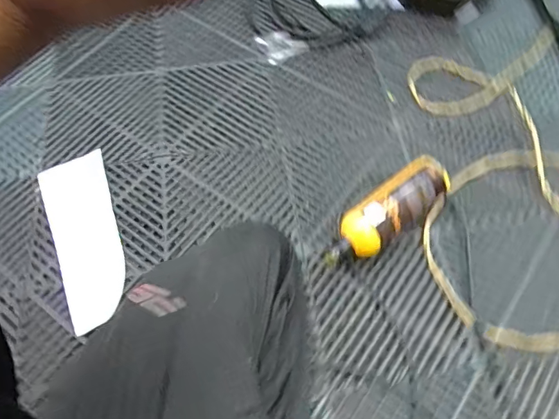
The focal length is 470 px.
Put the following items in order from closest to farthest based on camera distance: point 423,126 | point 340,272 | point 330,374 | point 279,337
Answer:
1. point 279,337
2. point 330,374
3. point 340,272
4. point 423,126

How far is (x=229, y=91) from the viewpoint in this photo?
842 mm

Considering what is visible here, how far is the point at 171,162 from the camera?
2.529 feet

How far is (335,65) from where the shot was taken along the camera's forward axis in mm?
885

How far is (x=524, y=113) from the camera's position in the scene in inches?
31.52

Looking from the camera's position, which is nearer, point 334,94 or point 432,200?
point 432,200

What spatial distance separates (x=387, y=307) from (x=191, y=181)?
13.90 inches

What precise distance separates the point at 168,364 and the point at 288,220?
1.006ft

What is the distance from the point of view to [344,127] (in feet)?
2.724

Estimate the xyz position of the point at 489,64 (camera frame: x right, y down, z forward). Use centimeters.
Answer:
(38.7, -26.7, 87.2)

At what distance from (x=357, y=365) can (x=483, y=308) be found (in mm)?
191

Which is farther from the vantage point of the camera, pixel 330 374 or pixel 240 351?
pixel 330 374

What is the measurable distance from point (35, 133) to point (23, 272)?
25.4 cm

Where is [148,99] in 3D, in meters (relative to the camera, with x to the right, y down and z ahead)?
(-0.230, -0.193, 0.829)

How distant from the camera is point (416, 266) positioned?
0.681 metres

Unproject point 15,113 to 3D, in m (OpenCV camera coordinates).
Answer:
(-0.448, -0.163, 0.804)

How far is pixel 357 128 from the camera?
0.822 meters

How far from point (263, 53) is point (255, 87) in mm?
73

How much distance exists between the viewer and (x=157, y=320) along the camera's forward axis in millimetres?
508

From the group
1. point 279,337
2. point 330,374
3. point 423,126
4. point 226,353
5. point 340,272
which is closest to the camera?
point 226,353

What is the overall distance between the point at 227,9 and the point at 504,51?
537mm

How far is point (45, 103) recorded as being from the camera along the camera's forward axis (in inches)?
33.20
